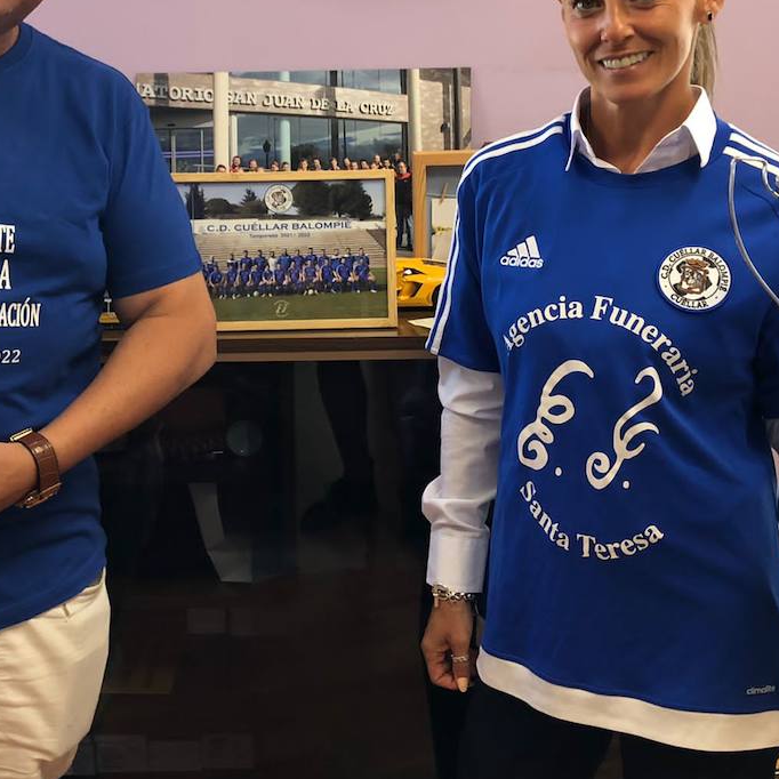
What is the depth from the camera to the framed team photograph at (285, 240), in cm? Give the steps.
Edges: (197, 247), (396, 247)
Physical size parallel to the image plane ≈ 29.9 cm
Size in pixels = 396 − 197 = 199 px
Focal length ≈ 990 px
Depth = focal length × physical size ÷ size in pixels = 990 × 29.9 ÷ 199 = 148.7 cm
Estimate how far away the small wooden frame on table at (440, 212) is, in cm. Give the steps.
Edges: (444, 150), (417, 257)
Physical size parallel to the image plane ≈ 18.6 cm
Size in pixels = √((444 − 417)² + (257 − 150)²) = 110 px
Depth = focal length × physical size ÷ size in pixels = 990 × 18.6 ÷ 110 = 167.4 cm
